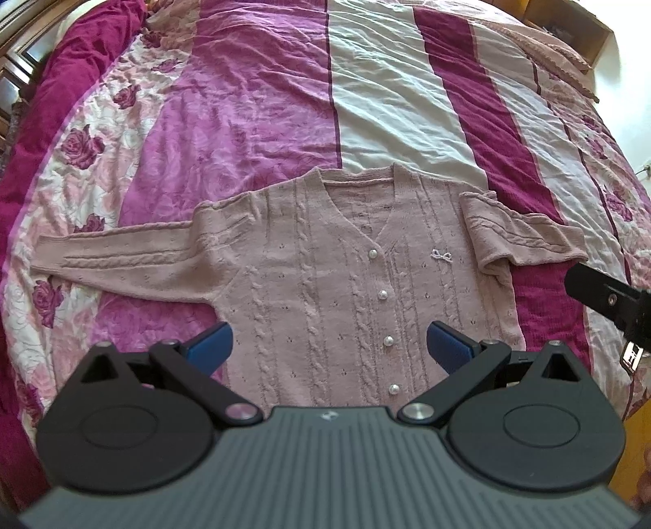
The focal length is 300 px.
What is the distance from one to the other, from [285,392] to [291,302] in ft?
0.434

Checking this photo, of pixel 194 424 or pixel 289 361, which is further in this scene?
pixel 289 361

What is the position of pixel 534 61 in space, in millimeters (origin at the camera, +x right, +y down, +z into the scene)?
(706, -656, 708)

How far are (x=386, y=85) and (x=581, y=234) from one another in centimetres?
57.1

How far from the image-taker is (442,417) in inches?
2.30

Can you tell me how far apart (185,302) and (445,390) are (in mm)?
432

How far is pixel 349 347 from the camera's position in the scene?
1.338 ft

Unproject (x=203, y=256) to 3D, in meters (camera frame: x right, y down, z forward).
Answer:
(-0.192, 0.008, 0.428)

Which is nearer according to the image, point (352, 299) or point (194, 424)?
point (194, 424)

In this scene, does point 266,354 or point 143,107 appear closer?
point 266,354

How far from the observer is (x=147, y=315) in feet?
1.346

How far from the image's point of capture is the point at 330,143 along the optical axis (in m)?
0.560

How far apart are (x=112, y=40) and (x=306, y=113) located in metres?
0.760

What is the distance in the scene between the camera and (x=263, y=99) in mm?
615

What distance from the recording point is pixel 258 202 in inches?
19.53

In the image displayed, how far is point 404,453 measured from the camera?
0.047m

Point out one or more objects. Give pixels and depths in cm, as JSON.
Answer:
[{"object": "small dusty-pink knit cardigan", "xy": [325, 277], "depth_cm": 45.4}]

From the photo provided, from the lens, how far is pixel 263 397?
367 mm
